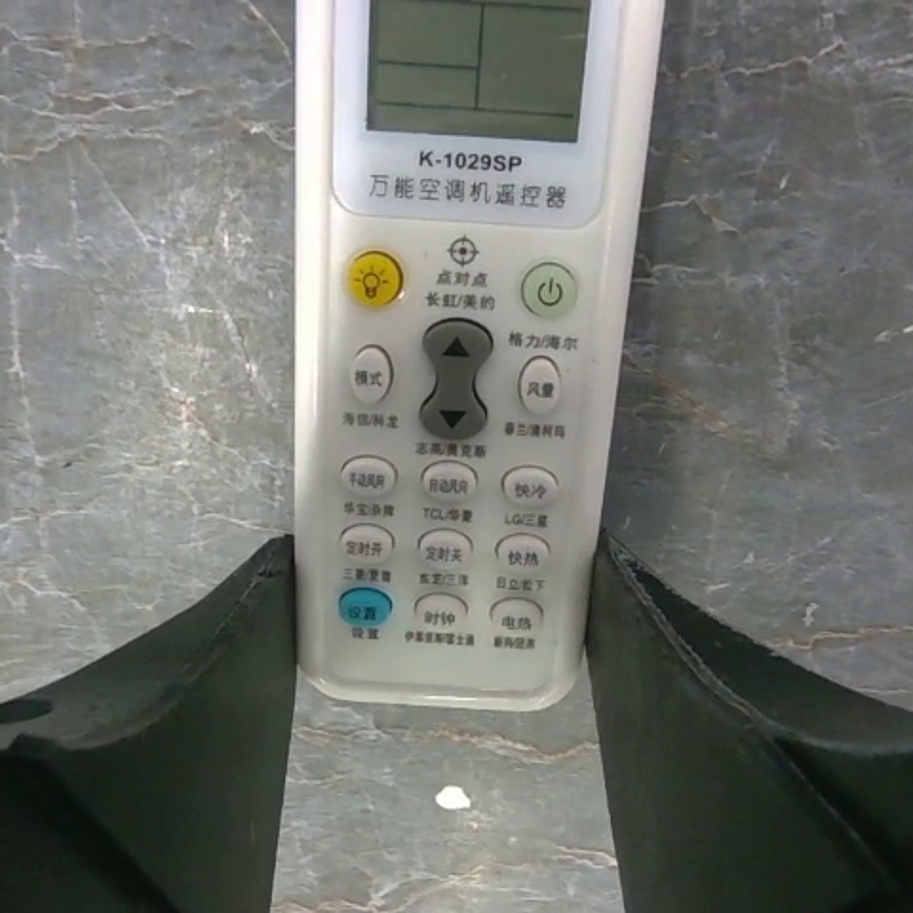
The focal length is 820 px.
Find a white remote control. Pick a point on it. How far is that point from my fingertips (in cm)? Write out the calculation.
Where the fingertips would meet: at (444, 553), depth ≈ 14.9 cm
White remote control: at (470, 99), depth ≈ 10.9 cm
Ahead = object depth − fingertip depth = 10.9 − 14.9 = -4.0 cm
Right of the fingertips ≈ 0.4 cm
Down from the fingertips ≈ -6.5 cm
Distance = √(ahead² + right² + down²) = √((-4.0)² + 0.4² + (-6.5)²) = 7.6 cm
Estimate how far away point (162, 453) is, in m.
0.15
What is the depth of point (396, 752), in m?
0.17
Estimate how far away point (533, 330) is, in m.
0.12
